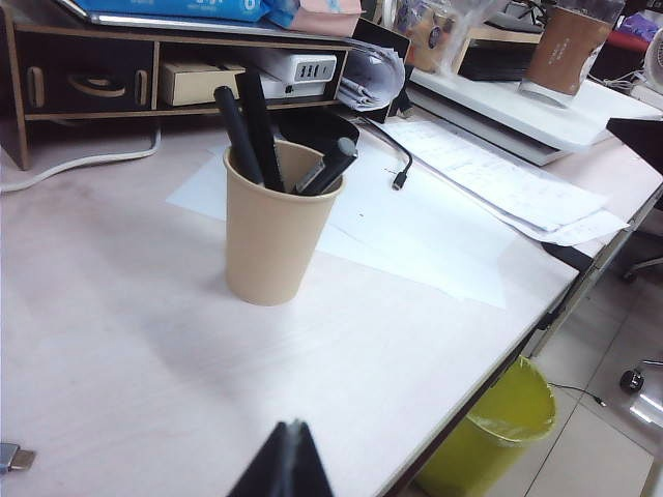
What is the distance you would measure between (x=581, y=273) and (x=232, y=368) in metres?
0.374

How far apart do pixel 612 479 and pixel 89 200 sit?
1.392 metres

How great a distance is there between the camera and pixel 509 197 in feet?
1.930

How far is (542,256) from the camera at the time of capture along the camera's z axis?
484 mm

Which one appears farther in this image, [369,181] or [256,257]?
[369,181]

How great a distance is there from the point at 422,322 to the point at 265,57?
34.5 centimetres

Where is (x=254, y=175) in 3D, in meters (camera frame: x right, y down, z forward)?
(-0.052, -0.045, 0.282)

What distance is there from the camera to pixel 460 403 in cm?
29.6

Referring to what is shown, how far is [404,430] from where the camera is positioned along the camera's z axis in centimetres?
26.7

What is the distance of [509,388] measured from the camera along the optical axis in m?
1.115

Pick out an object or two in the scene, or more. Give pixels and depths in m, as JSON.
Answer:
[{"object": "paper cup", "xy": [267, 229], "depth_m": 0.275}, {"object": "yellow bin", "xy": [487, 436], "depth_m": 0.916}, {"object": "slim black marker", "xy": [332, 162], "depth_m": 0.255}]

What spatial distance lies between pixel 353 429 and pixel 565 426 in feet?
4.270

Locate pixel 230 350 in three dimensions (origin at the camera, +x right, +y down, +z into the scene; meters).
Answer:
(-0.065, 0.060, 0.279)

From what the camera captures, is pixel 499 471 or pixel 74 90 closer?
pixel 74 90

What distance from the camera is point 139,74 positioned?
0.392 meters

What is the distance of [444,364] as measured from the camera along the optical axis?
1.042ft

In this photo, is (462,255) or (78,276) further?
(462,255)

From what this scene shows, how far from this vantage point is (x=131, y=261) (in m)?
0.319
